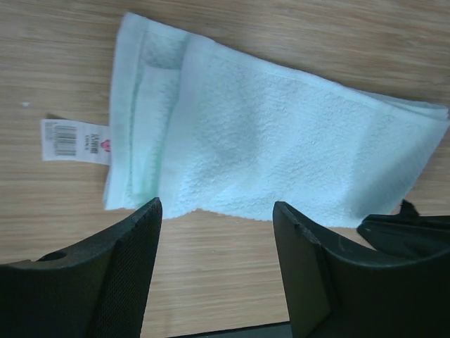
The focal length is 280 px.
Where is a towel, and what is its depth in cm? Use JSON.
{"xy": [223, 130], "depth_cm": 18.5}
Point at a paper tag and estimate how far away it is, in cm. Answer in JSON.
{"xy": [67, 140], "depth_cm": 18.1}
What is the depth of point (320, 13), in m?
0.170
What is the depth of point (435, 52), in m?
0.200
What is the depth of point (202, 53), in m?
0.163
